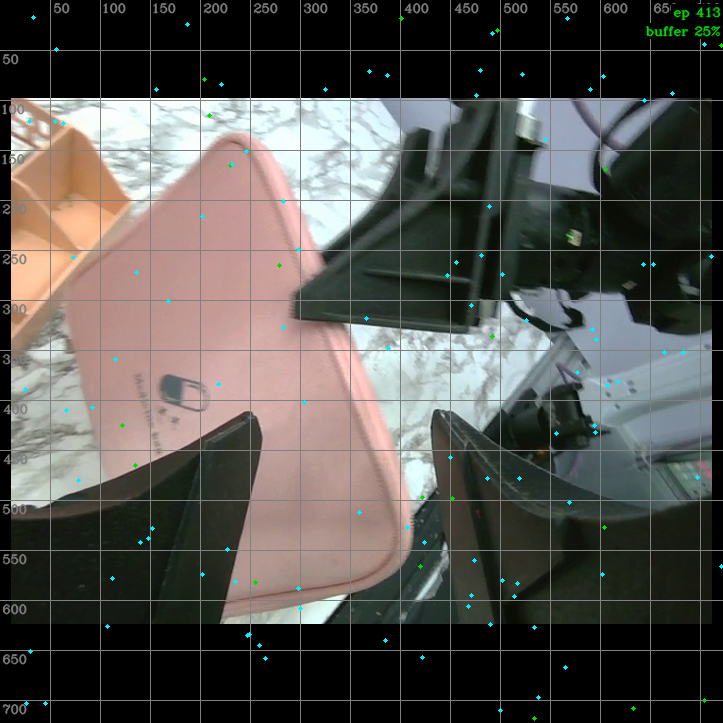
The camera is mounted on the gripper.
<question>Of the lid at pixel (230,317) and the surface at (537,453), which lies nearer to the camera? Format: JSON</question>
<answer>{"value": "lid at pixel (230,317)"}</answer>
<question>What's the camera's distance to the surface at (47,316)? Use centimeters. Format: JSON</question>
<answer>{"value_cm": 39.0}</answer>
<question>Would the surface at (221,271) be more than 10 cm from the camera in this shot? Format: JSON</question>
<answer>{"value": true}</answer>
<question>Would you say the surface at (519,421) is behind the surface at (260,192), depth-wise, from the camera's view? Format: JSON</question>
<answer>{"value": true}</answer>
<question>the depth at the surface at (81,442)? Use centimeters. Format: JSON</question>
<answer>{"value_cm": 37.7}</answer>
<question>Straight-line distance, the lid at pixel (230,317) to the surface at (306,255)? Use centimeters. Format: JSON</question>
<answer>{"value_cm": 5.5}</answer>
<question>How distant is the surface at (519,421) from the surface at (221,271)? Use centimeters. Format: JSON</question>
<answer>{"value_cm": 55.3}</answer>
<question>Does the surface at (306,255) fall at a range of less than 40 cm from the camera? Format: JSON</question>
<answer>{"value": true}</answer>
